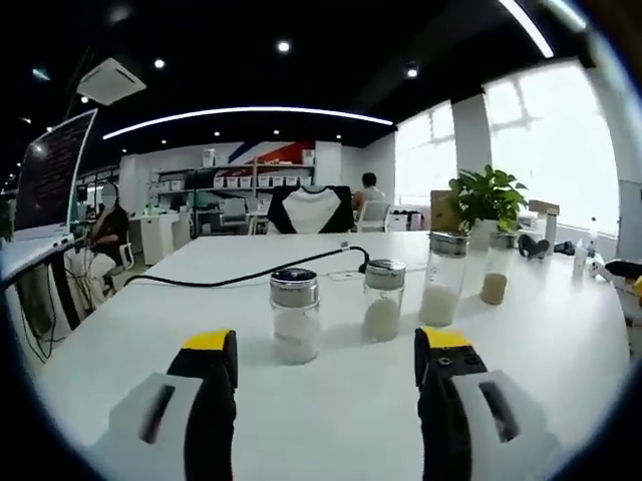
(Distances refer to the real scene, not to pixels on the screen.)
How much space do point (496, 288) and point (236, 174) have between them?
516.9 cm

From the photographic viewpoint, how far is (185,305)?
0.26 meters

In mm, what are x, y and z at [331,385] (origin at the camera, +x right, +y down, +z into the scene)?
(3, 130, 155)

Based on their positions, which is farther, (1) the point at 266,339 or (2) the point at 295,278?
(1) the point at 266,339

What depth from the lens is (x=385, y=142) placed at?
14.194ft

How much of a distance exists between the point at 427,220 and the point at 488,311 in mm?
3332

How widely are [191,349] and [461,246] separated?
276mm

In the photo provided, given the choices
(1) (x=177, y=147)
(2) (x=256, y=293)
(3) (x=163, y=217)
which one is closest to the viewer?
(2) (x=256, y=293)

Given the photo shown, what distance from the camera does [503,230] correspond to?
646mm

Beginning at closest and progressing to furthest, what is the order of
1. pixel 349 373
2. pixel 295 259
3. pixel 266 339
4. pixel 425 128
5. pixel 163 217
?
pixel 349 373
pixel 266 339
pixel 295 259
pixel 163 217
pixel 425 128

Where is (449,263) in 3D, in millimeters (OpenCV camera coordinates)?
(148, 29, 225)

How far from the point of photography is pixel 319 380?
0.526 feet

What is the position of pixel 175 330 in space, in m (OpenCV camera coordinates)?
(-0.196, 0.117, 0.199)

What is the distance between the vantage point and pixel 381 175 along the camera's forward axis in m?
4.64

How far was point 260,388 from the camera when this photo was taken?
0.468 feet

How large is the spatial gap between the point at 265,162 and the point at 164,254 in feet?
10.24

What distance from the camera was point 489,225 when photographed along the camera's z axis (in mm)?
679

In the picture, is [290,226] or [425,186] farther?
[425,186]

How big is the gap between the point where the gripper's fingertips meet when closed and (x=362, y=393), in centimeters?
9.0

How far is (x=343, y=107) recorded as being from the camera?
359.6cm

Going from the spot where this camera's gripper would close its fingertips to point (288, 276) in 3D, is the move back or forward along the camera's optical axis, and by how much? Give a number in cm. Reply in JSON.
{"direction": "forward", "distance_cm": 5.6}

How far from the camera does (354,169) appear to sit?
5172mm

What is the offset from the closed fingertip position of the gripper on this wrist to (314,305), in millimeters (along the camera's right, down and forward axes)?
(-9, 7, 54)

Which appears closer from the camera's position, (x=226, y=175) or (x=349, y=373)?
(x=349, y=373)

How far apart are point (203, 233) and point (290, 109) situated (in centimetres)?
329.8

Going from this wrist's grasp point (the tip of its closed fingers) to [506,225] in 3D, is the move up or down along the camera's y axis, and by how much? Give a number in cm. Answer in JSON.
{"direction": "up", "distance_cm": 10.5}

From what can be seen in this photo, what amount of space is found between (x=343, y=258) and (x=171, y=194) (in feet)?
17.46
